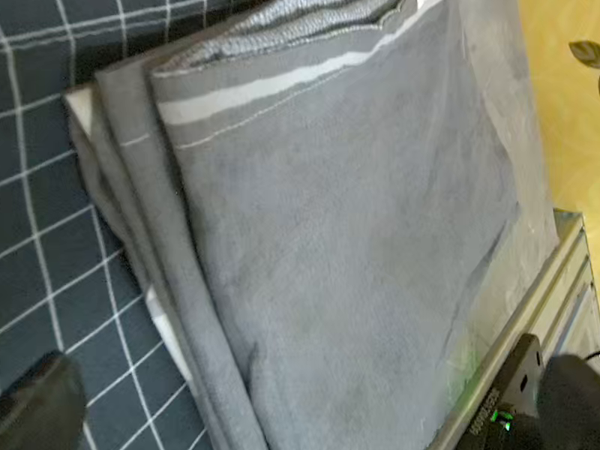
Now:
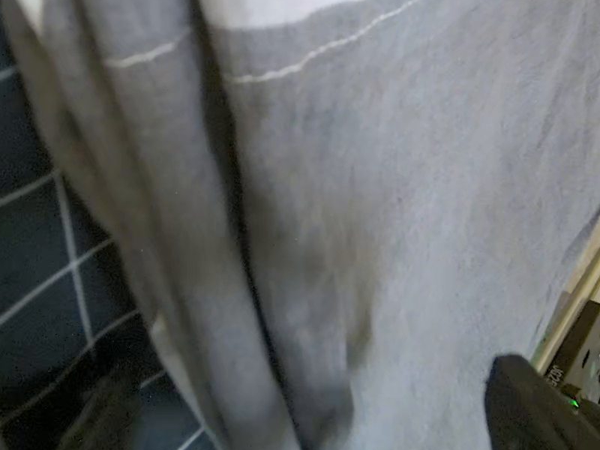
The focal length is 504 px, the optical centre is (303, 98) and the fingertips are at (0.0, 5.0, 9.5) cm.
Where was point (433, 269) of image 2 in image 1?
[337, 277]
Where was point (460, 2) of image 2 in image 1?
[328, 98]
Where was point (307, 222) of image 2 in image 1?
[224, 221]
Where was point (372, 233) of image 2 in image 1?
[278, 241]
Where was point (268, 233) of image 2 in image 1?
[202, 227]
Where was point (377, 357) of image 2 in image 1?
[289, 326]
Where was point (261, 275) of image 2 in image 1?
[203, 253]
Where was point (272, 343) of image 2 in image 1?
[211, 298]
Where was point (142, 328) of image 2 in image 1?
[140, 304]
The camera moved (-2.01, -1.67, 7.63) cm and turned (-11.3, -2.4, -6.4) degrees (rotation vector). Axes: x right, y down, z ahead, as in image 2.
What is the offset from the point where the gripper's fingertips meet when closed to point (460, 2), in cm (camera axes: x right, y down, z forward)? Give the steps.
In image 1: (328, 98)
Lens distortion: small
Without the rotation = (328, 98) rotated by (11.3, 2.4, 6.4) degrees = (355, 1)
Disparity in x = 355 - 460 = -105 px
Pixels from centre = 355 - 303 = 52 px
Depth = (focal length * move right - pixels from centre * move ahead) / disparity = (504 * (-2.01) - 52 * 7.63) / (-105) = (-1013.04 - 396.76) / (-105) = -1409.8 / (-105) = 13.4 cm
Right of the camera: about 4.2 cm
Down from the camera: about -2.4 cm
Offset = (right, down, depth) - fingertips = (4.2, -2.4, 13.4) - (0.0, 5.0, 9.5) = (4.2, -7.4, 3.9) cm
Is that point where the fingertips would close? no
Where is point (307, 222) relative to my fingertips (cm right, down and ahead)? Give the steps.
In image 1: (224, 221)
Lens distortion: small
Without the rotation = (224, 221) rotated by (11.3, 2.4, 6.4) degrees = (240, 111)
Disparity in y = 111 - 222 = -111 px
Pixels from centre = 111 - 98 = 13 px
Depth = (focal length * move down - pixels from centre * move ahead) / disparity = (504 * (-1.67) - 13 * 7.63) / (-111) = (-841.68 - 99.19) / (-111) = -940.87 / (-111) = 8.5 cm
Right of the camera = (x - centre x) * depth / focal length = (307 - 303) * 8.5 / 504 = 0.1 cm
Down from the camera = (y - centre y) * depth / focal length = (222 - 98) * 8.5 / 504 = 2.1 cm
Offset = (right, down, depth) - fingertips = (0.1, 2.1, 8.5) - (0.0, 5.0, 9.5) = (0.1, -2.9, -1.0) cm
Is that point where the fingertips would close? no
